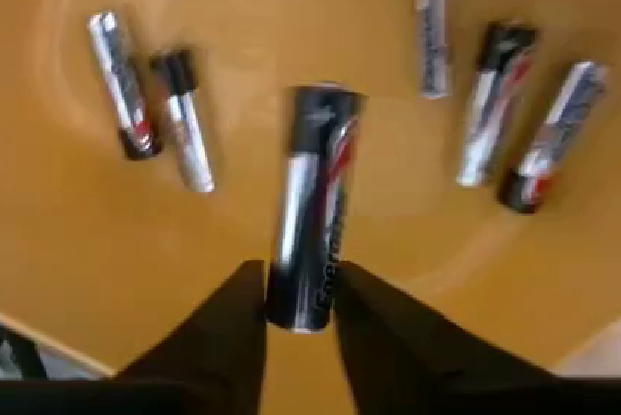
- which direction should the robot hand go, and how much, to face the thinner battery @ (506, 58) straight on
- Right 6.4 cm, up 4.7 cm
- how much further forward from the fingertips to the thinner battery @ (506, 58)
- ~5.2 cm
